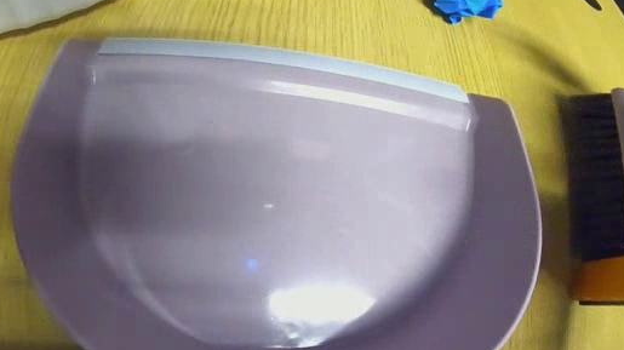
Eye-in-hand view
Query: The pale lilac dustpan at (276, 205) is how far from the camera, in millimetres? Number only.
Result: 144
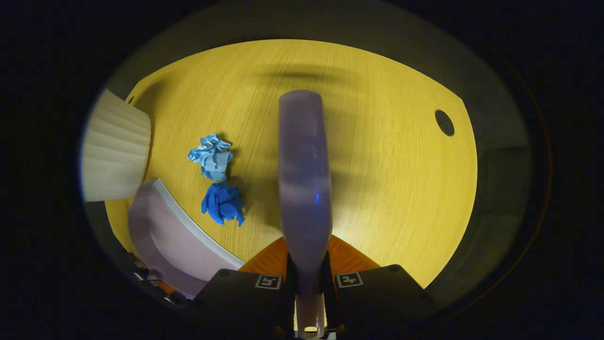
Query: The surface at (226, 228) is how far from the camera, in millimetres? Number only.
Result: 178
